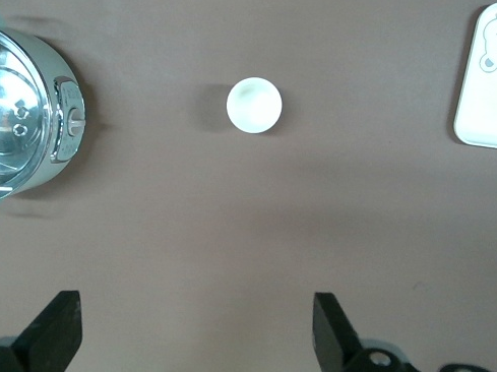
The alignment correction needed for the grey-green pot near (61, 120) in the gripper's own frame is 20.6 cm to the left and 9.0 cm up.
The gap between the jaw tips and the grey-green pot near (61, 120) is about 43.5 cm.
